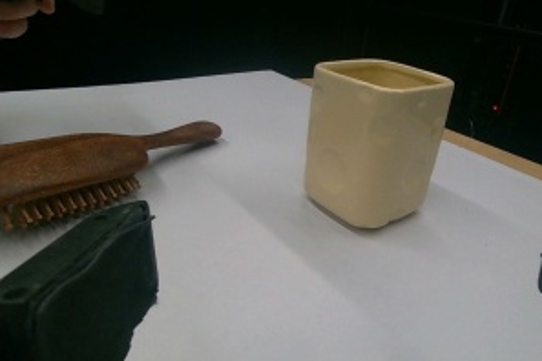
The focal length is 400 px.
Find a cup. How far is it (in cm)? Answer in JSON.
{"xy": [380, 101], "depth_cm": 24.5}
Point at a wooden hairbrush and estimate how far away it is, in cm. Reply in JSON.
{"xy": [46, 179], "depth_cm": 25.8}
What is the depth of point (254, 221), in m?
0.302
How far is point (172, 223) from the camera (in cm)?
29.1
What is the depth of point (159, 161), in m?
0.375
